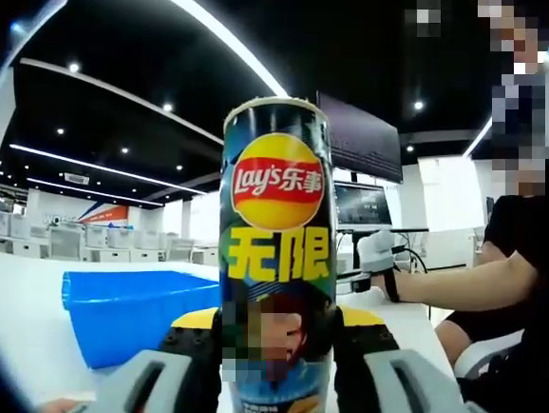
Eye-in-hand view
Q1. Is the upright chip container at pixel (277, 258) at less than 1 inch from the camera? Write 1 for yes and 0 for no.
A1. 0

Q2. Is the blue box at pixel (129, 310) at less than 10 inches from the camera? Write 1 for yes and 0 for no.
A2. 1

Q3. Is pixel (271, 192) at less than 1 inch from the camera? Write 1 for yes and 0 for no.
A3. 0

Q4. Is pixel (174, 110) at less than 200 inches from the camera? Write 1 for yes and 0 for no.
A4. 1

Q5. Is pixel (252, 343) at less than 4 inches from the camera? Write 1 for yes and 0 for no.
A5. 1

